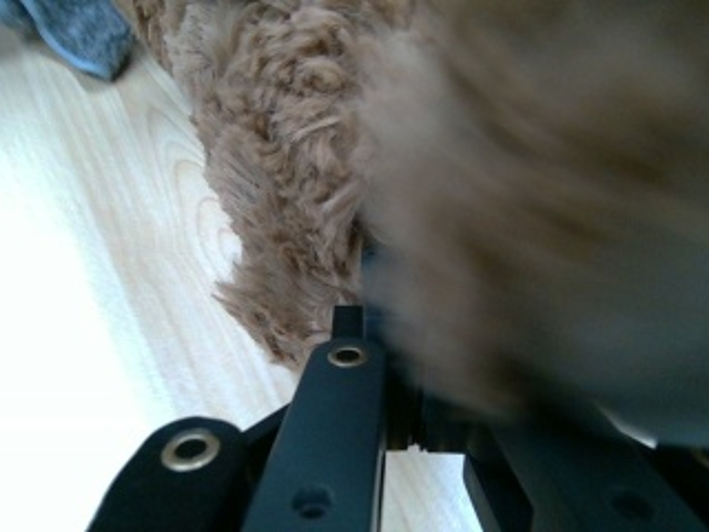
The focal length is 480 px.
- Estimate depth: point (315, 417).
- About 6.4 centimeters.
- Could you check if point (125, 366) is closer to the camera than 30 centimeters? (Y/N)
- Y.
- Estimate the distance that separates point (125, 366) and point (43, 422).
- About 2.9 centimeters.
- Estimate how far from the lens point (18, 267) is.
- About 19.4 centimeters.
